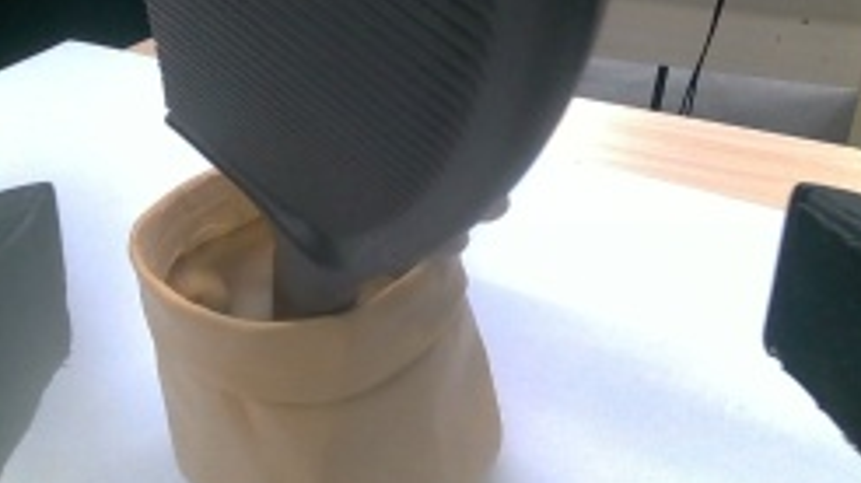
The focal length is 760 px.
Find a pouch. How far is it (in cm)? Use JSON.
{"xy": [320, 428], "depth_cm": 15.2}
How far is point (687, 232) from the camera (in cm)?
28.0
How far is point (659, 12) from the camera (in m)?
1.377
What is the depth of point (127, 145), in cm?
40.1
